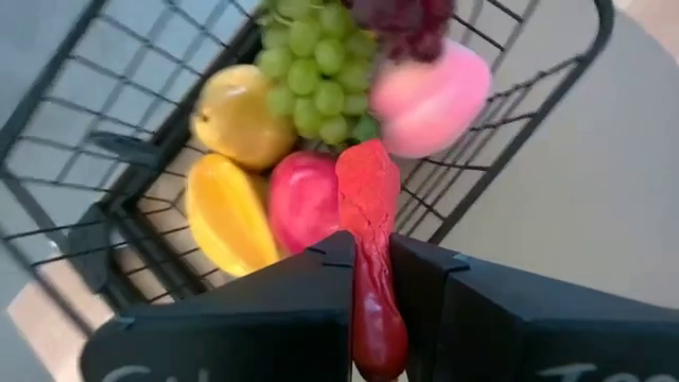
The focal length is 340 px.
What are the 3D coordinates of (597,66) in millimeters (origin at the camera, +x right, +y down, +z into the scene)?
(185, -93, 246)

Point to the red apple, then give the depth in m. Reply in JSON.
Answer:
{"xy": [302, 202], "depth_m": 0.218}

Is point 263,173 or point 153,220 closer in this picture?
point 263,173

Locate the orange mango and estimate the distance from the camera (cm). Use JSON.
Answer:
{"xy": [225, 213], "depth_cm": 23.8}

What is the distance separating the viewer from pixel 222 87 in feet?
0.756

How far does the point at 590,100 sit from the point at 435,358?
0.261 metres

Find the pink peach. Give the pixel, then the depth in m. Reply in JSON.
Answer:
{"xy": [430, 93], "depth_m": 0.203}

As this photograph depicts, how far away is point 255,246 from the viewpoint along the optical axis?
0.776 feet

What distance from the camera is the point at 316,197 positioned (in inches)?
8.54

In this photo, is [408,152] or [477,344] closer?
[477,344]

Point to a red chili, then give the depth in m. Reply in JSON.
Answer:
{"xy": [368, 244], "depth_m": 0.098}

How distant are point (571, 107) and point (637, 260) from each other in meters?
0.117

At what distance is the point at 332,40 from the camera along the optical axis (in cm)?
18.9

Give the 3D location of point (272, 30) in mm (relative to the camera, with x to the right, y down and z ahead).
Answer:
(-43, -101, 209)

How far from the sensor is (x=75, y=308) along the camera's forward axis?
13.27 inches

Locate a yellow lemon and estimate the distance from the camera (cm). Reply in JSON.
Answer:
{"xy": [242, 118], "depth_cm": 22.8}

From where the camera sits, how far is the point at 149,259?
309 millimetres

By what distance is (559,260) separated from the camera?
0.819ft

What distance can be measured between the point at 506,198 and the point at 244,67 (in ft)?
0.694

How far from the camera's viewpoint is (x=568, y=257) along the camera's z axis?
0.814 ft

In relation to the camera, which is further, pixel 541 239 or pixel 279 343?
pixel 541 239

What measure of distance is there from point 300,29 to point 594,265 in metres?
0.255
